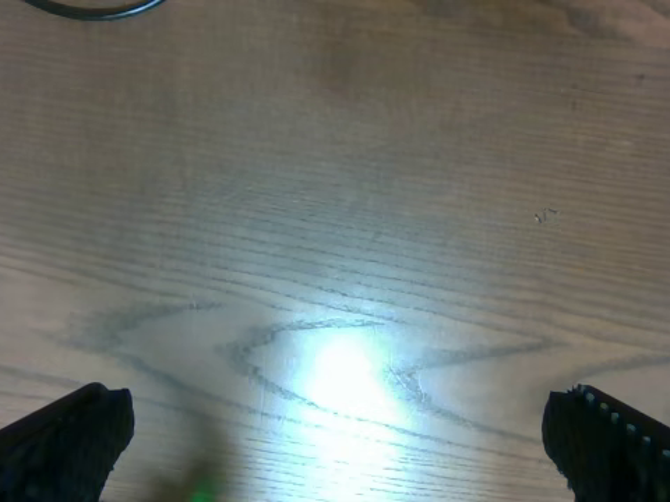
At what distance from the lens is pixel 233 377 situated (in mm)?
302

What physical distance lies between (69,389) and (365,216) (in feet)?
0.76

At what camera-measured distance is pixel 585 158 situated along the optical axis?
0.26m

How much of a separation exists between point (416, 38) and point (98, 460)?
24.0cm

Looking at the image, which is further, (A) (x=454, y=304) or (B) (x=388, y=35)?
(A) (x=454, y=304)

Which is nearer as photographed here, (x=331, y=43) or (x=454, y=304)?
(x=331, y=43)

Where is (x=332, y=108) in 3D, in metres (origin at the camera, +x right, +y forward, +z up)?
(-0.001, 0.256, 0.081)

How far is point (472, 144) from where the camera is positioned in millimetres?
258

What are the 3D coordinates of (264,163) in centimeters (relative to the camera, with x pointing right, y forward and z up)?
(-4.1, 26.5, 5.1)

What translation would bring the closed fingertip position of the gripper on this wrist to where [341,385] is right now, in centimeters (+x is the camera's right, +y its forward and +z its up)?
(0.4, 20.6, -5.6)

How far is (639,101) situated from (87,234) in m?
0.33

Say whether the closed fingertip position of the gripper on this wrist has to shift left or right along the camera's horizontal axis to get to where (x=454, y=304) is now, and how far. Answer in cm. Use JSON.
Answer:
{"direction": "right", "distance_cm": 7.5}

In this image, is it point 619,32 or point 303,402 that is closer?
point 619,32

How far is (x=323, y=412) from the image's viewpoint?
0.31 metres

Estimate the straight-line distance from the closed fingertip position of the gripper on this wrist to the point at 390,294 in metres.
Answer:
0.19

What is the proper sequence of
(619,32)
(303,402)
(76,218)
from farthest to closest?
(303,402) → (76,218) → (619,32)

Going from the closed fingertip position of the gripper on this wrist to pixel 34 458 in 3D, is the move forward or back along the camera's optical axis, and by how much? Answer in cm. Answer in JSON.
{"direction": "back", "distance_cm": 2.8}

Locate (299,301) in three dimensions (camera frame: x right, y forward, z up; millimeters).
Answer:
(-22, 287, -32)

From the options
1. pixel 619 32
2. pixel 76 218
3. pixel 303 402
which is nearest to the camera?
pixel 619 32

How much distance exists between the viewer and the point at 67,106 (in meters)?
0.26

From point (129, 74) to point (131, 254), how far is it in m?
0.10

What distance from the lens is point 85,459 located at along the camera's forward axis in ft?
0.27

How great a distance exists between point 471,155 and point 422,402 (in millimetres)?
164

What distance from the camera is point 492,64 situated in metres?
0.25

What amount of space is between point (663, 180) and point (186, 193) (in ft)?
0.92

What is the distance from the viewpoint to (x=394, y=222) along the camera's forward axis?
272 mm

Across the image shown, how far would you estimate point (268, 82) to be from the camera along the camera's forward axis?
0.831 feet
